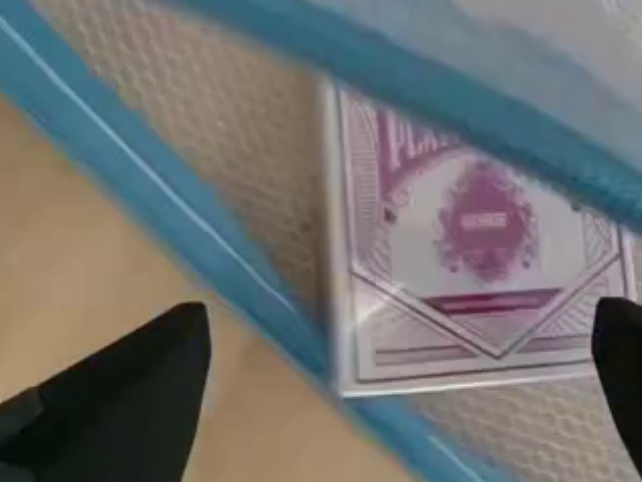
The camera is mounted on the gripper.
Let me know the depth of the purple card deck @ <476, 247>. I need it in cm.

Roughly 14.5 centimetres from the viewpoint.

What's the depth to the point at <358, 90>? I need it in cm.

Roughly 15.2 centimetres.

Please tell me the depth of the point at <153, 72> as seen from the camera. I need it in cm.

Depth: 15.1 centimetres.

Give me the range from the camera to the point at <61, 448>. I need it in cm.

Depth: 6.3 centimetres.

